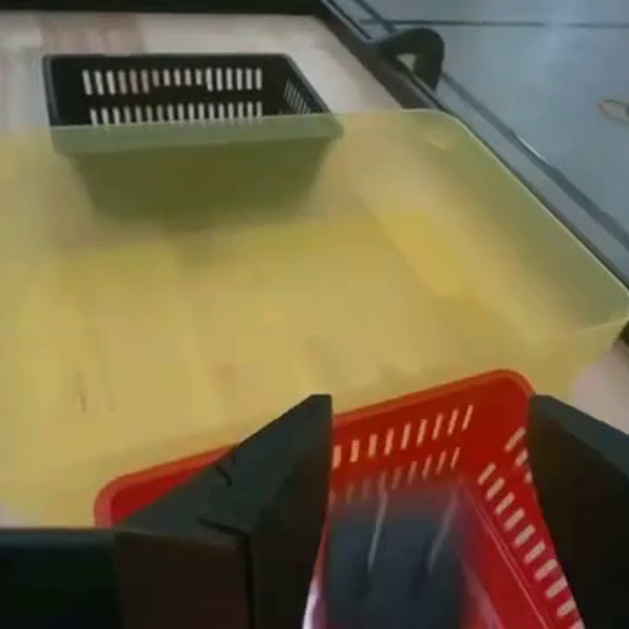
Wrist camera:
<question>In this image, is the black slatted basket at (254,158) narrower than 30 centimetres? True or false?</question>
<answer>True.</answer>
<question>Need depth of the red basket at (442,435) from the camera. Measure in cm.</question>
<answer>20.6 centimetres.</answer>
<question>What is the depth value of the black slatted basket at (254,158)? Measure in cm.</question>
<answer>31.3 centimetres.</answer>
